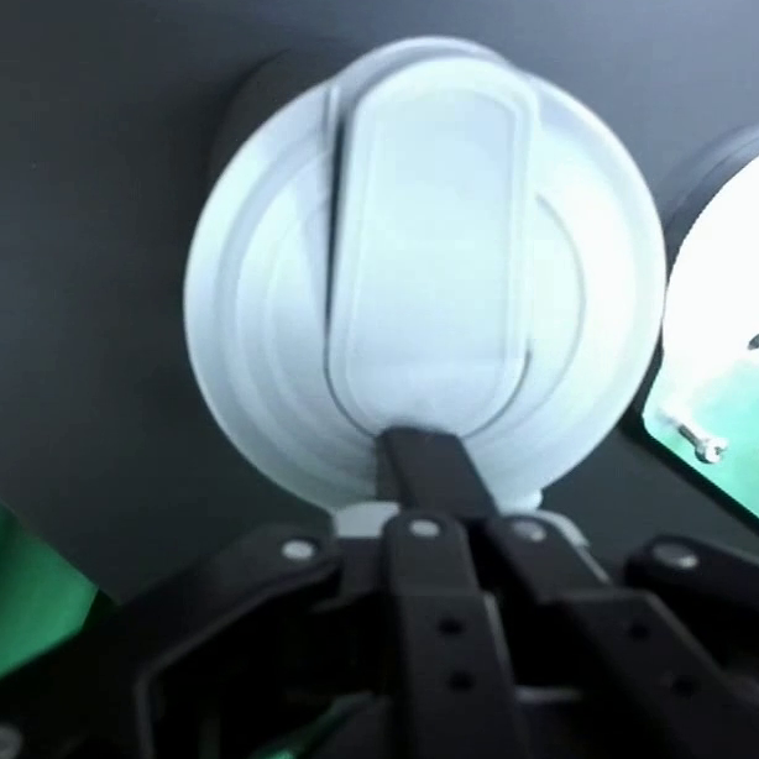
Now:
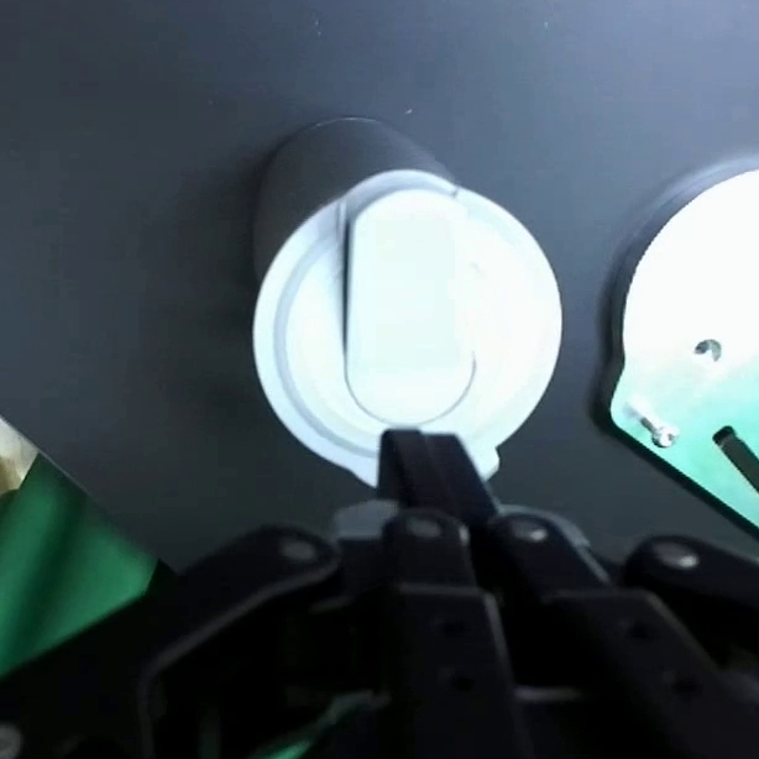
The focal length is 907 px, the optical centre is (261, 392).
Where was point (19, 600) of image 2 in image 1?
out of view
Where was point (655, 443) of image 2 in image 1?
[699, 458]
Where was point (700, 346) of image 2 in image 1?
[754, 340]
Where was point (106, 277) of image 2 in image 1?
[28, 238]
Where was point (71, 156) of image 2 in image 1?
out of view
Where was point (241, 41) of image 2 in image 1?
out of view
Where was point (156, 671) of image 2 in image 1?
on the gripper
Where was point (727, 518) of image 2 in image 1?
out of view
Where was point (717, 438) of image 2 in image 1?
out of view
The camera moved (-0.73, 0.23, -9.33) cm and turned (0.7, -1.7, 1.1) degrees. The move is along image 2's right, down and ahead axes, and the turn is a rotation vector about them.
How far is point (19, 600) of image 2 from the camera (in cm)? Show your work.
Match in image 1: out of view, so can't triangulate
Estimated depth: about 73.7 cm
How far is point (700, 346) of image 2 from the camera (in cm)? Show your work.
Match in image 1: (754, 340)
Lens distortion: small
Without the rotation = (754, 340) rotated by (-0.7, 1.7, -1.1) degrees = (788, 340)
Shift in x = 788 - 700 = 88 px
Pixels from centre = 788 - 261 = 527 px
Depth = (focal length * move right - pixels from centre * move ahead) / shift = (907 * (-0.73) - 527 * (-9.33)) / 88 = (-662.11 - (-4916.91)) / 88 = 4254.8 / 88 = 48.4 cm
